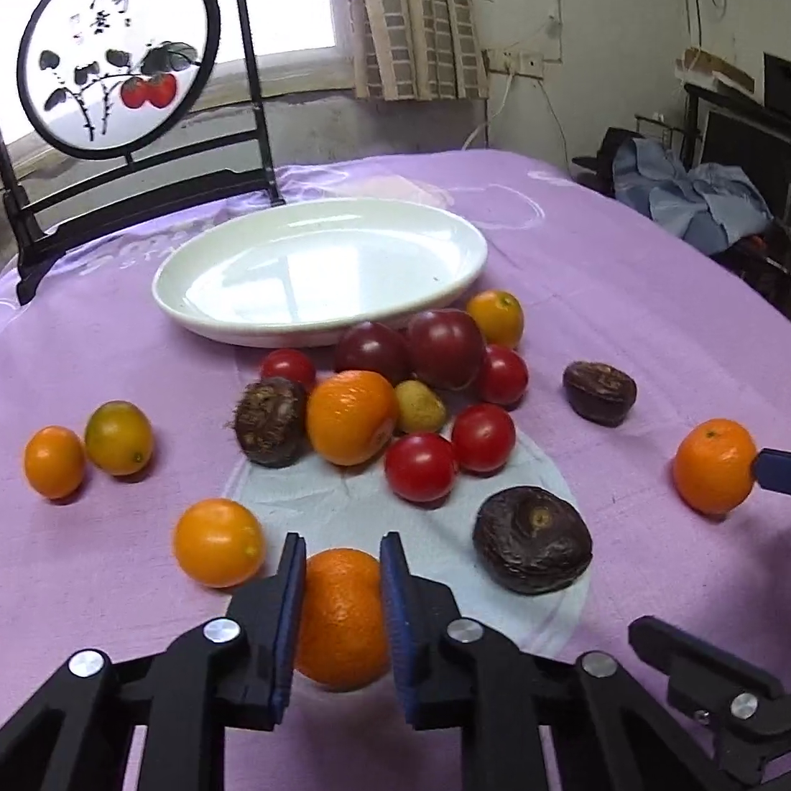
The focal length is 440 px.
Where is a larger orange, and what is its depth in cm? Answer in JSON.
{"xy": [350, 416], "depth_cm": 18.3}
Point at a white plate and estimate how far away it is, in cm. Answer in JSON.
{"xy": [274, 329], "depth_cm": 22.9}
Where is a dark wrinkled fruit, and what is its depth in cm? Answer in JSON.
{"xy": [532, 539], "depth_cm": 14.6}
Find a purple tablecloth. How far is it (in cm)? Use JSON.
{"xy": [598, 269], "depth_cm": 32.0}
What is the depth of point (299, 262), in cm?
35.5
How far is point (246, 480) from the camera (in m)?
0.21
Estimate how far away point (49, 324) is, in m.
0.35
